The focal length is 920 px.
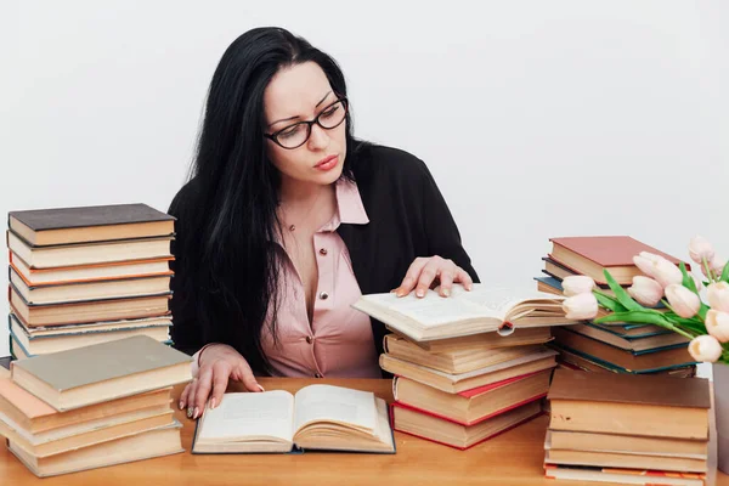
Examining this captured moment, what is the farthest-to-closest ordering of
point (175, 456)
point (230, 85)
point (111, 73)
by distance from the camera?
point (111, 73), point (230, 85), point (175, 456)

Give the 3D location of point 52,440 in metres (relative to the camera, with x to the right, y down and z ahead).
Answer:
(-0.47, 0.30, 1.40)

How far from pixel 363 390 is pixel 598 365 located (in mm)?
442

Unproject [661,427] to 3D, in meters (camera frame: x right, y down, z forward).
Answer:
(0.45, 0.28, 1.39)

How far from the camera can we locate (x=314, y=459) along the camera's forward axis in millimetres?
1488

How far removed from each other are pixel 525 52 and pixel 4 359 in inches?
92.8

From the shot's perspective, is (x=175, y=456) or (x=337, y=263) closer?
(x=175, y=456)

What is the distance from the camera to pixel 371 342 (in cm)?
221

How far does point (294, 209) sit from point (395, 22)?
144 cm

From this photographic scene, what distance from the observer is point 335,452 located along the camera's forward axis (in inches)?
59.6

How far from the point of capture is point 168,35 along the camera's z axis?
336 centimetres

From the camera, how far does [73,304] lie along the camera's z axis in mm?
1615

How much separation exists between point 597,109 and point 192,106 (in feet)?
5.05

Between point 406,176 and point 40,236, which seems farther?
point 406,176

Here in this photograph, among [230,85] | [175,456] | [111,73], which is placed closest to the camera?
[175,456]

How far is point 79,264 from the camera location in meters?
1.60

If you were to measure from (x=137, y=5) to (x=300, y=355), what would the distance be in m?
1.71

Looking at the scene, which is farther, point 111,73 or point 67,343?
point 111,73

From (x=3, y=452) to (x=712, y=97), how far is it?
2.94m

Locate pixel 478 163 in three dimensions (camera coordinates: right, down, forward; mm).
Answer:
(438, -307, 3557)

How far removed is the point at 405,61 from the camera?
3.47 m

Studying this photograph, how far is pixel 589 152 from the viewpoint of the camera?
357 cm

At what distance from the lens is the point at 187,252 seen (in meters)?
2.21
